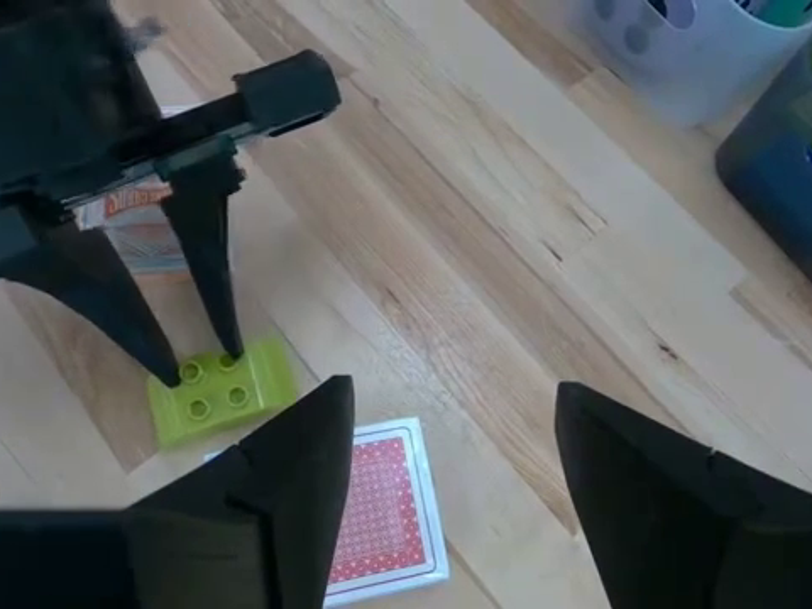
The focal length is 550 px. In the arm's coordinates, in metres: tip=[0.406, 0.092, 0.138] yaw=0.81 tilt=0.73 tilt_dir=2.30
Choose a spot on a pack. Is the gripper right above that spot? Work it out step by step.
Pack: at (389, 491)
Where the gripper would land: (410, 463)
Gap right in the picture ≈ -0.009 m
Gap up in the picture ≈ -0.011 m
Picture right, in the arm's axes = (cos(yaw), sin(yaw)) = (cos(0.81), sin(0.81)) = (0.689, 0.724)
Picture up, in the arm's axes = (-sin(yaw), cos(yaw)) = (-0.724, 0.689)
Move = gap right × picture right + gap up × picture up = -0.009 × (0.689, 0.724) + (-0.011) × (-0.724, 0.689) = (0.002, -0.014) m
New position = tip + move = (0.406, 0.092) + (0.002, -0.014) = (0.408, 0.078) m
Length of the move = √(0.002² + (-0.014)²) = 0.014 m
Lined up (within 0.02 m)? 0.014 < 0.02, so yes
